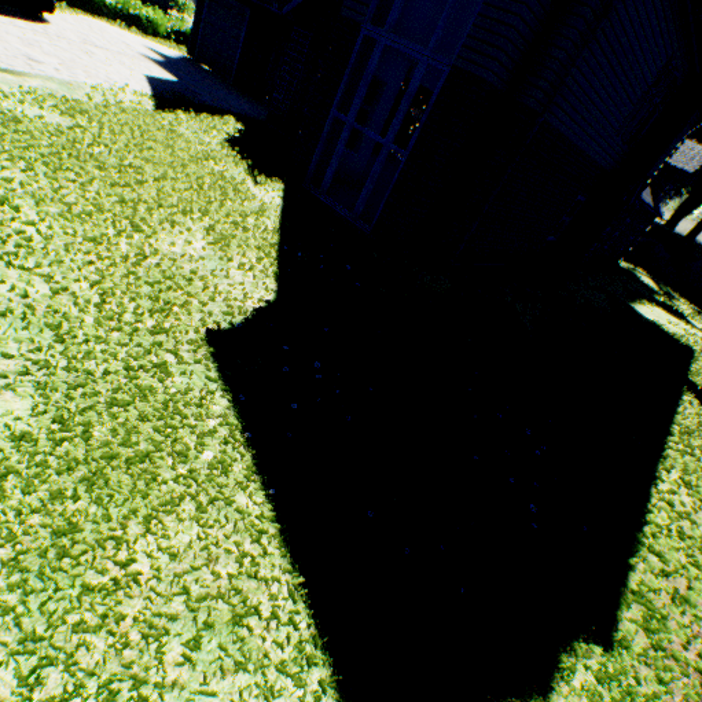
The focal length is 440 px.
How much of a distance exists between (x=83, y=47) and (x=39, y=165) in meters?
10.7

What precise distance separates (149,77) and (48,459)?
52.2 feet

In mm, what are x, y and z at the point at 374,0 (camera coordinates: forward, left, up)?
(9904, -415, 7346)

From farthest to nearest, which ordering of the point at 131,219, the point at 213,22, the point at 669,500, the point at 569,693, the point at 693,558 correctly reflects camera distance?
1. the point at 213,22
2. the point at 131,219
3. the point at 669,500
4. the point at 693,558
5. the point at 569,693

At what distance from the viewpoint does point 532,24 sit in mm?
8723

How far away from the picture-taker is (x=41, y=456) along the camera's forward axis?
12.2 feet

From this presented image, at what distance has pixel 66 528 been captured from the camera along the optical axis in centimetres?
325

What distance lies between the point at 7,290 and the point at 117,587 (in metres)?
4.11

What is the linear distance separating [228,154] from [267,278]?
6.68 metres

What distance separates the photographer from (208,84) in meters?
18.5

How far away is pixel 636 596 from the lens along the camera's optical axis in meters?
4.99

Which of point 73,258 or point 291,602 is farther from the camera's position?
point 73,258

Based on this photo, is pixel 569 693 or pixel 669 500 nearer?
pixel 569 693

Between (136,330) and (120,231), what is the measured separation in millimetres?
2697

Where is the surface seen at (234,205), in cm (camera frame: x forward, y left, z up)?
(965, 260, 314)

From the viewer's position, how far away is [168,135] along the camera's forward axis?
11.8 m

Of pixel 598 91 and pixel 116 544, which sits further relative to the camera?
pixel 598 91

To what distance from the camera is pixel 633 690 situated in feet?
13.5

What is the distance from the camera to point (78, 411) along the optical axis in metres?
4.19

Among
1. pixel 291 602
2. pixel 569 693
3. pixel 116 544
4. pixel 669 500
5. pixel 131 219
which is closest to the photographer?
pixel 116 544

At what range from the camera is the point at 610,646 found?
4.44 metres

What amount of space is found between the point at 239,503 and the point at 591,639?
3.78 metres

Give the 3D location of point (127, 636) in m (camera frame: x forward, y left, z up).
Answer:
(2.93, 1.63, -2.08)
